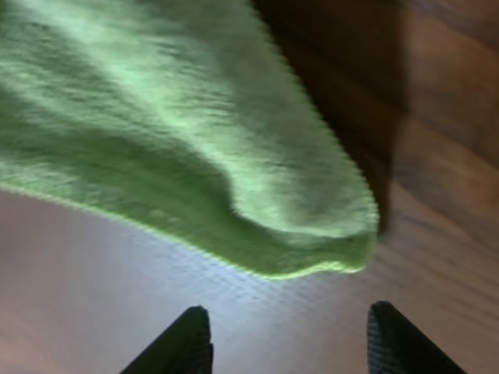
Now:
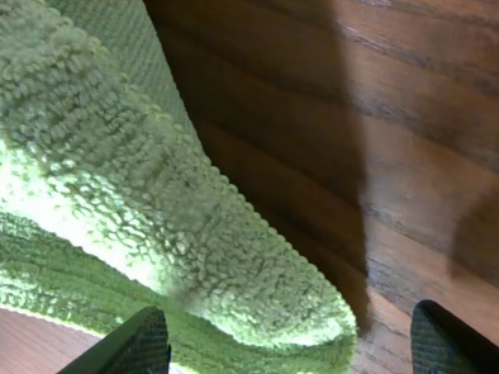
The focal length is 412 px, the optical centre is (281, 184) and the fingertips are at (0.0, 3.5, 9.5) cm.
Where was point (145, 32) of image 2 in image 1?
out of view
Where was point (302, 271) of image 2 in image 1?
[343, 165]
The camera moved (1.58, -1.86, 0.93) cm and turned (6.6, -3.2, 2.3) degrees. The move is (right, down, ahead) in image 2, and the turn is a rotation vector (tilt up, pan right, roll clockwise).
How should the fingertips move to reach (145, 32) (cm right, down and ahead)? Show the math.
Match in image 1: out of view, so can't triangulate
Depth ≈ 10.6 cm
Right of the camera = (x - centre x) · depth / focal length = (145 - 281) · 10.6 / 412 = -3.5 cm
Down from the camera = (y - centre y) · depth / focal length = (32 - 184) · 10.6 / 412 = -3.9 cm
From the fingertips = (right, down, depth) - fingertips = (-3.5, -3.9, 10.6) - (0.0, 3.5, 9.5) = (-3.5, -7.4, 1.1) cm
Between the fingers? no
